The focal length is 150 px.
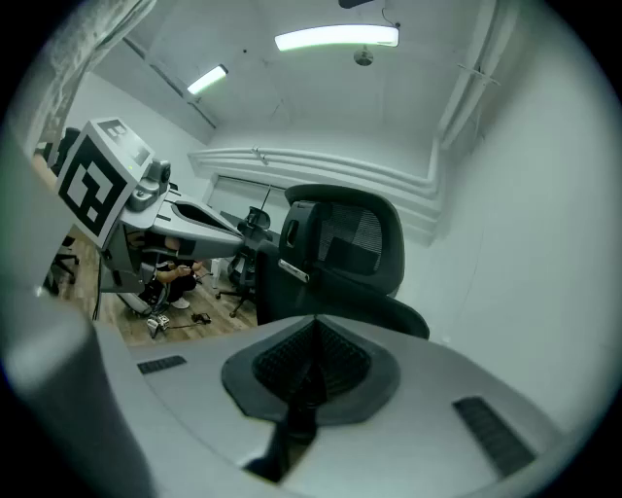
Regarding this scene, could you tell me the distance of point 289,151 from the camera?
5.213ft

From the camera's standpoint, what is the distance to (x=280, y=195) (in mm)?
2360
